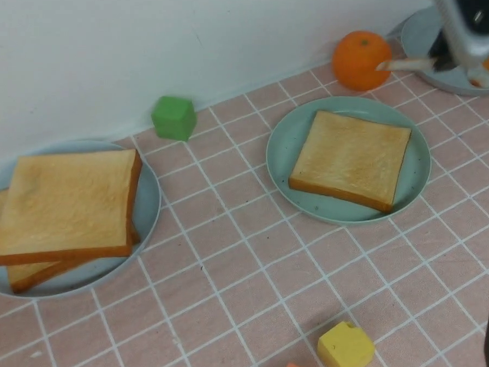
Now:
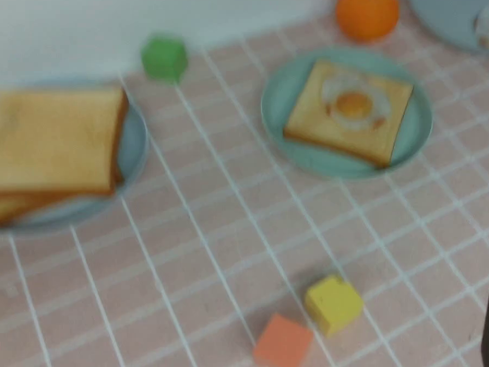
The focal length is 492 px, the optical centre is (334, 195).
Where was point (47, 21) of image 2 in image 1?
[62, 91]
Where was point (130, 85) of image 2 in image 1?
[141, 143]
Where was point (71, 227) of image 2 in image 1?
[90, 287]
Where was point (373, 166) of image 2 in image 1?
[376, 209]
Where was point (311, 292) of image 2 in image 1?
[323, 340]
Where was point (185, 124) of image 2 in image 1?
[195, 180]
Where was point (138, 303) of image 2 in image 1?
[158, 359]
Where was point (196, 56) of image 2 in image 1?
[203, 112]
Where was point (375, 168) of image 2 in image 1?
[379, 211]
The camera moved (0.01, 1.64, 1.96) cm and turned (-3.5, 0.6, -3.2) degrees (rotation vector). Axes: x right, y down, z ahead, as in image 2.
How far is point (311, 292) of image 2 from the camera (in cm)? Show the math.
In image 1: (323, 340)
Lens distortion: small
Without the rotation = (323, 340) rotated by (3.5, -0.6, 3.2) degrees = (311, 307)
Parallax in y = 307 − 292 = 15 px
Pixels from centre = 307 − 195 = 112 px
Depth = (focal length × move down − pixels from centre × move ahead) ÷ parallax = (492 × 1.64 − 112 × 1.96) ÷ 15 = (806.88 − 219.52) ÷ 15 = 587.36 ÷ 15 = 39.2 cm
